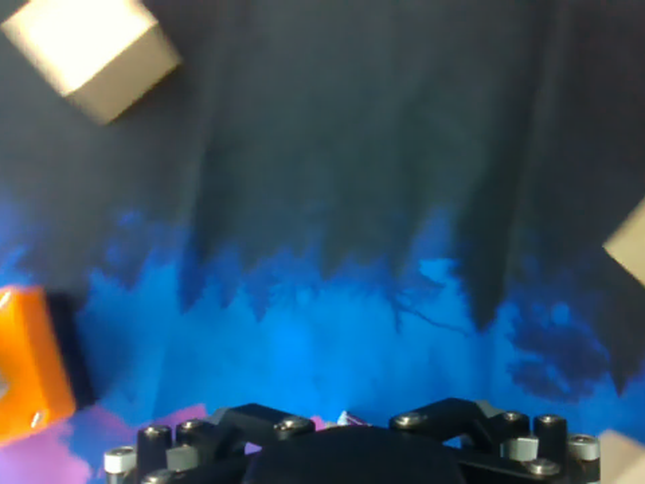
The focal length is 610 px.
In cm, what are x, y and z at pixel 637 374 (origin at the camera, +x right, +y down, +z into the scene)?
(20.6, 8.7, 38.8)

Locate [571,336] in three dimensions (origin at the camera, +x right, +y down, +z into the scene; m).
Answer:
(0.164, 0.063, 0.392)

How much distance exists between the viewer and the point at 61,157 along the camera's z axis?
419 millimetres

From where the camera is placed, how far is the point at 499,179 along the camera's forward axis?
40.5 cm

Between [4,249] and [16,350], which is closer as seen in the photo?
[16,350]

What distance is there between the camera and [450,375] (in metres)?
0.394

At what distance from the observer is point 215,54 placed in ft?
1.382

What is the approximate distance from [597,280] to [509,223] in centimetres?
6.9

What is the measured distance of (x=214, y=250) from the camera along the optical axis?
1.343ft

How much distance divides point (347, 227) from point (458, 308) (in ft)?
0.301

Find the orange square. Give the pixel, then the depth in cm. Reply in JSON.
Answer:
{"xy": [20, 362], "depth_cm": 34.6}

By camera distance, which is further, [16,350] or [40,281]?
[40,281]

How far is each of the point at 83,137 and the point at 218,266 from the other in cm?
12.6

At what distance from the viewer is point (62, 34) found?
366mm

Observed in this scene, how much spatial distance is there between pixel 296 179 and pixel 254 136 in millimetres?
41

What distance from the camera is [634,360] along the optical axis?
38.9 centimetres

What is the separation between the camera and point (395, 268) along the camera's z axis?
40.3cm

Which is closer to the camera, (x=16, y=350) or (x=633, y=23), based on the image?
(x=16, y=350)
